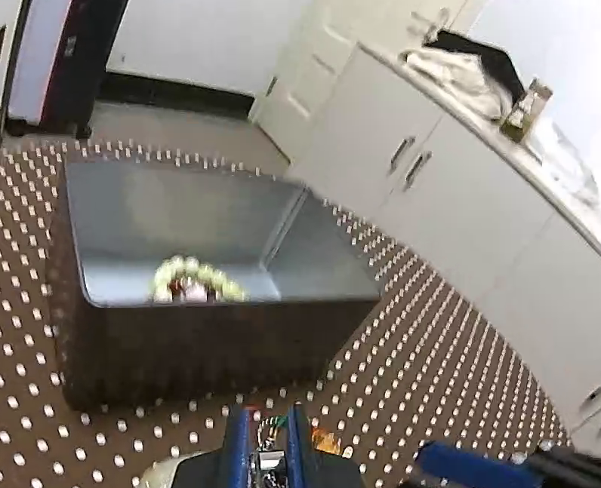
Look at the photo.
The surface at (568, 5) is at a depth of 1.22 m.
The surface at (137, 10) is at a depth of 1.83 m.
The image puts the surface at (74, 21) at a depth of 1.27 m.
